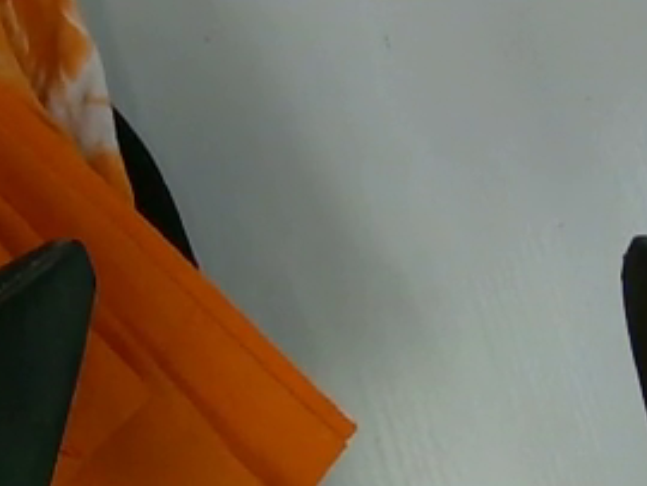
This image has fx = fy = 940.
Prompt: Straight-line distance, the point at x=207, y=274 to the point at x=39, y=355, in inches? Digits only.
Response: 11.8

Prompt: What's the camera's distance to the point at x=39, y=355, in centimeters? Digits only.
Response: 13.0

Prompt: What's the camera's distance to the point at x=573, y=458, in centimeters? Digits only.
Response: 42.8

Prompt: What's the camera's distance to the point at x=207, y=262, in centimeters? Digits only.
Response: 43.0

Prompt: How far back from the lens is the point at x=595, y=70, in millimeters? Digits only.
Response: 434

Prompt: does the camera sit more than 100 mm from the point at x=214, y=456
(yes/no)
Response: Yes.

